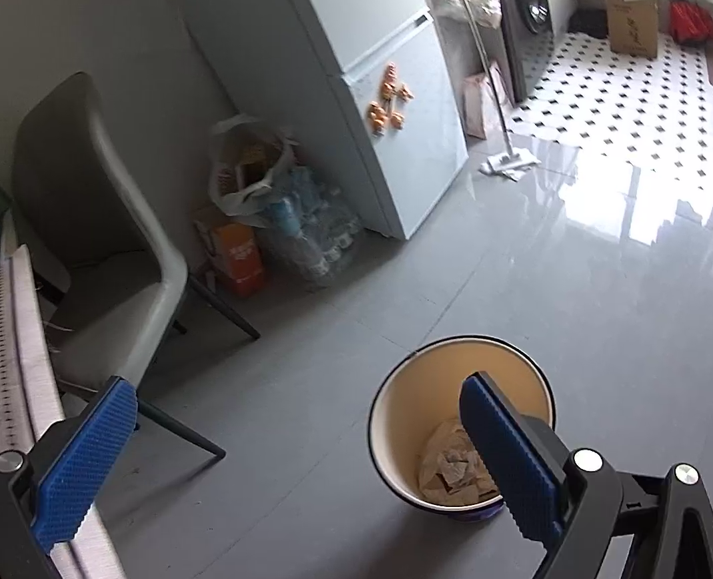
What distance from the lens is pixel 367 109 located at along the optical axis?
3.059 ft

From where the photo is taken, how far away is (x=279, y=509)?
0.869m

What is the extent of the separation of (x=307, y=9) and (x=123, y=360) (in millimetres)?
832

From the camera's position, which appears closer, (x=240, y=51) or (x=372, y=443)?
(x=372, y=443)

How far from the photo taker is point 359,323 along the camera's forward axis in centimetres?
114.7

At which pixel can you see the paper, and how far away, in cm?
(450, 459), 66.7 cm

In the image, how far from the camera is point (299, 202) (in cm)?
109.8

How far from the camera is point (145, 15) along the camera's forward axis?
2.850 feet

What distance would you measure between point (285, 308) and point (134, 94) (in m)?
0.807

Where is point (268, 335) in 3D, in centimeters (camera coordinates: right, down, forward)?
(-26.2, 13.9, 121.1)

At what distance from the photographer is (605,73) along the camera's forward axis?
151.1 centimetres

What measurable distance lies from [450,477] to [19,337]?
68.2cm

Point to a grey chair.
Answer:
(110,229)

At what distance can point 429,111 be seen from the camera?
1.125m

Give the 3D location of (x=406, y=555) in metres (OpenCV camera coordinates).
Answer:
(0.126, 0.561, 0.733)

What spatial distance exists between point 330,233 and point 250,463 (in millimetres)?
690

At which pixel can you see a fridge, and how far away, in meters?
[330, 3], 0.737 meters

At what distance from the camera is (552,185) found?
1225mm

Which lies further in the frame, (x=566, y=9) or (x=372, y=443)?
(x=566, y=9)

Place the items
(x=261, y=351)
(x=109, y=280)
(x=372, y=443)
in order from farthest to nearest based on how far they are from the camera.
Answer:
(x=261, y=351), (x=109, y=280), (x=372, y=443)
